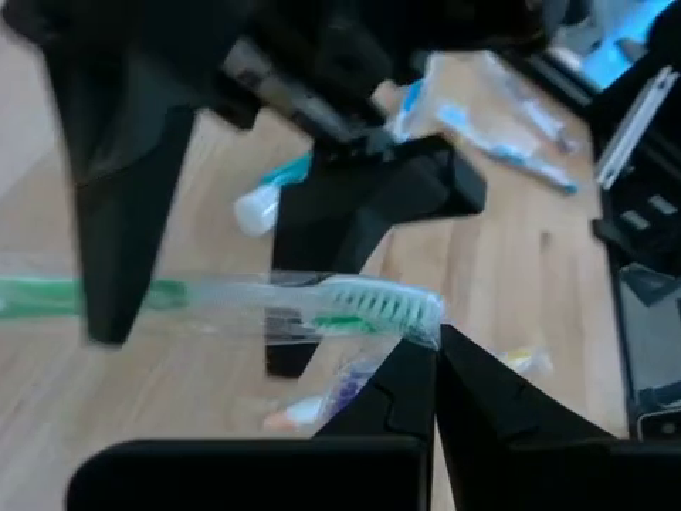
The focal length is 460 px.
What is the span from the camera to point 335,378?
0.25m

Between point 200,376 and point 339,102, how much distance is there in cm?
14.3

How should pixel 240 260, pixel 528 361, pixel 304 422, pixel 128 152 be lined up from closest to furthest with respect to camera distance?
pixel 128 152 < pixel 304 422 < pixel 240 260 < pixel 528 361

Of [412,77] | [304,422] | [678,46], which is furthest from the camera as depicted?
[678,46]

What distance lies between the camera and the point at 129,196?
9.7 centimetres

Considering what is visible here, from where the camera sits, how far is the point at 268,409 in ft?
0.74

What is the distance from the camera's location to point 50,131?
246mm

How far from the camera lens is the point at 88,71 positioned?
11.0 cm

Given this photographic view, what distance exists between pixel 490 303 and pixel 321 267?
22.1 centimetres

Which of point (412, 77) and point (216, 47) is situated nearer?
point (216, 47)

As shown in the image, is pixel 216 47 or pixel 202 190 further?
pixel 202 190

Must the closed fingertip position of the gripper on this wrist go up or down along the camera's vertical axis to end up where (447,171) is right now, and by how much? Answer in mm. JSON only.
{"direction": "up", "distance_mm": 50}

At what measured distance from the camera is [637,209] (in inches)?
25.03

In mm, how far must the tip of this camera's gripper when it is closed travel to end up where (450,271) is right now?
224

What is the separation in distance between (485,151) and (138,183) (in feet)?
1.24

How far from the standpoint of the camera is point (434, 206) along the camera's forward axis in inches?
6.07

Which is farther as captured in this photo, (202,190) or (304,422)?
(202,190)

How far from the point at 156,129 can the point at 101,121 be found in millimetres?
18

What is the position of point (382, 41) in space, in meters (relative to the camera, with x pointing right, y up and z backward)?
(0.012, 0.061, -0.132)

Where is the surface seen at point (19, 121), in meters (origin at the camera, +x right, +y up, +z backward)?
(-0.157, 0.066, -0.242)

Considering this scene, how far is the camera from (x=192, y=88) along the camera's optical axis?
102 mm

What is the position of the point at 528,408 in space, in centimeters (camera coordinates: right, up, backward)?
(2.7, -2.2, -6.4)

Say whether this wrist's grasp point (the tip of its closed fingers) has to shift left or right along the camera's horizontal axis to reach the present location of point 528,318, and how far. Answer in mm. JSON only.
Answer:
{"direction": "right", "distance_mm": 122}

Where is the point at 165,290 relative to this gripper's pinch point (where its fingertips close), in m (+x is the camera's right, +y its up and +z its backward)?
(-0.064, 0.012, -0.010)

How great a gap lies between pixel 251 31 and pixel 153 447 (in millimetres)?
113

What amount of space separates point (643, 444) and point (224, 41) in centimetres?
10.0

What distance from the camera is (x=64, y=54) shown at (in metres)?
0.11
